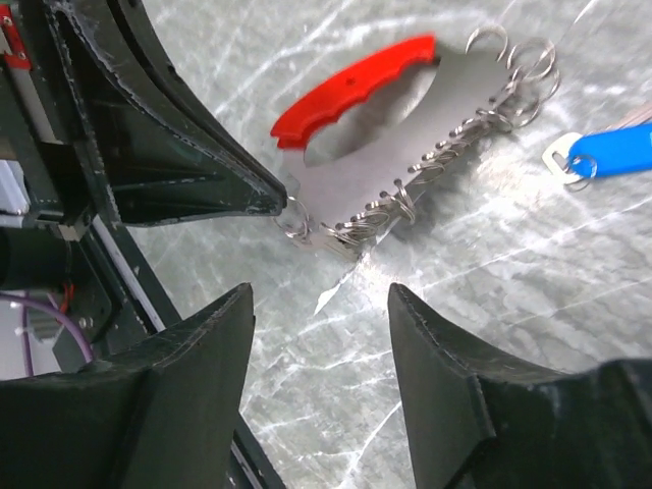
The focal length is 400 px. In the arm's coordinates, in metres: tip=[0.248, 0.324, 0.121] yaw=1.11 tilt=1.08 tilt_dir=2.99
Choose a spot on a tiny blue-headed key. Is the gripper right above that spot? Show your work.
Tiny blue-headed key: pixel (618, 152)
Going straight down, the gripper lands at: (416, 292)
Gap right in the image ~ 0.106 m
Gap up in the image ~ 0.067 m
Image right, in the arm's axes = (cos(yaw), sin(yaw)) = (cos(1.11), sin(1.11)) = (0.445, 0.896)
Image up, in the arm's axes = (-sin(yaw), cos(yaw)) = (-0.896, 0.445)
Move = gap right * image right + gap up * image up = 0.106 * (0.445, 0.896) + 0.067 * (-0.896, 0.445) = (-0.013, 0.125) m
Target = tip + move = (0.248, 0.324) + (-0.013, 0.125) = (0.235, 0.449) m
Length of the move = sqrt((-0.013)**2 + 0.125**2) = 0.126 m
Lined up (within 0.02 m)? 0.126 >= 0.02, so no
